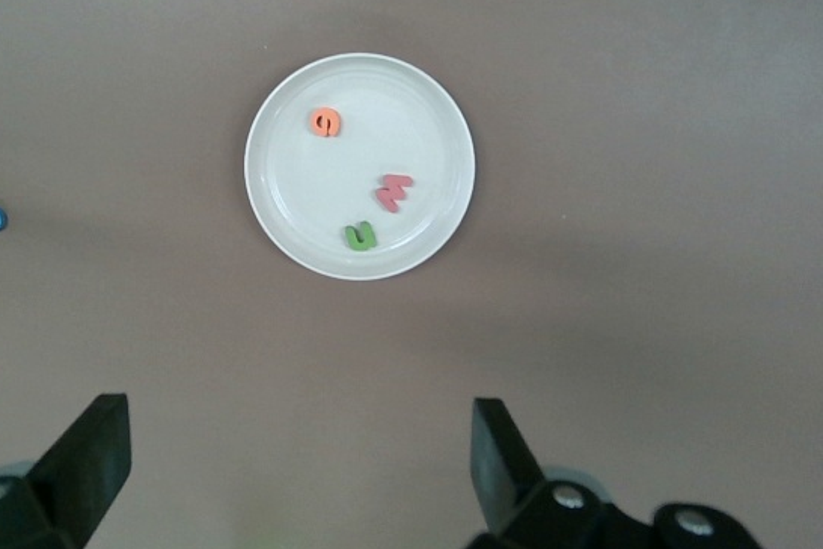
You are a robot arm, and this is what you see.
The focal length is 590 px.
Q: does the plate located at <315, 180> fall within 16 centimetres of gripper tips
(yes/no)
A: no
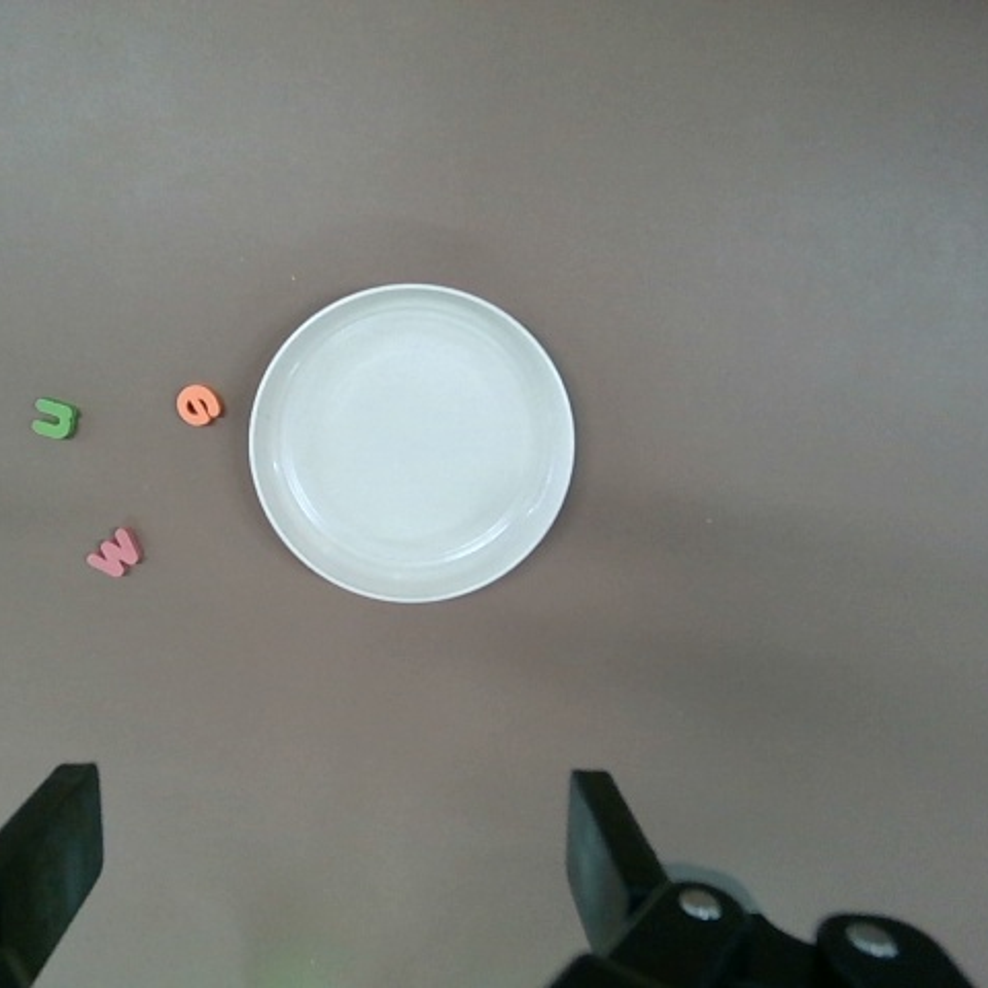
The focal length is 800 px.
Q: does the plate located at <414, 447> fall within 23 centimetres of gripper tips
(yes/no)
A: no
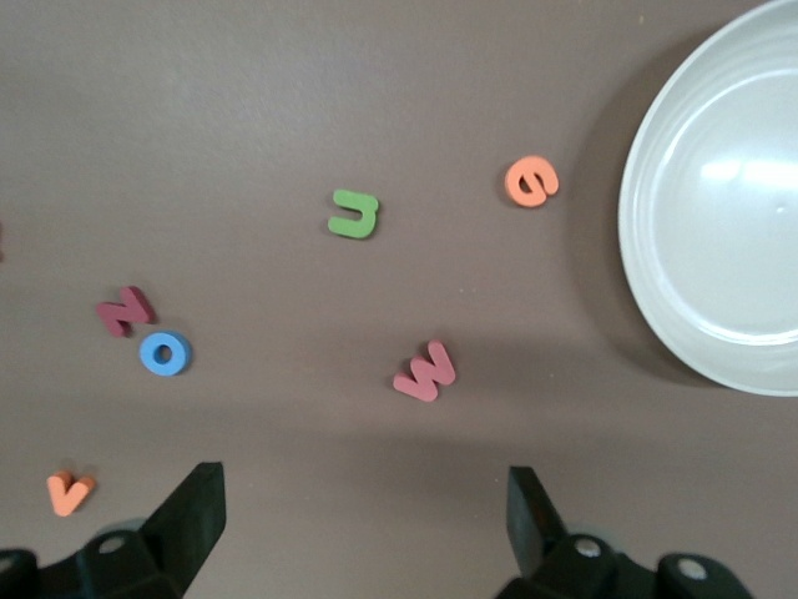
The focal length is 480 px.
Q: does the plate located at <707, 209> fall within 10 centimetres of gripper tips
(yes/no)
A: no
